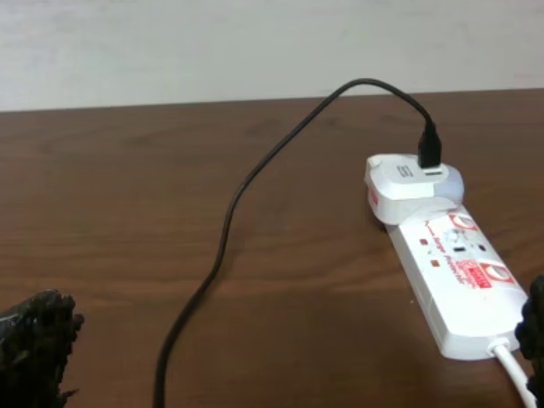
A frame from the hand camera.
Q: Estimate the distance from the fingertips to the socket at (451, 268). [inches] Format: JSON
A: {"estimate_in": 9.1}
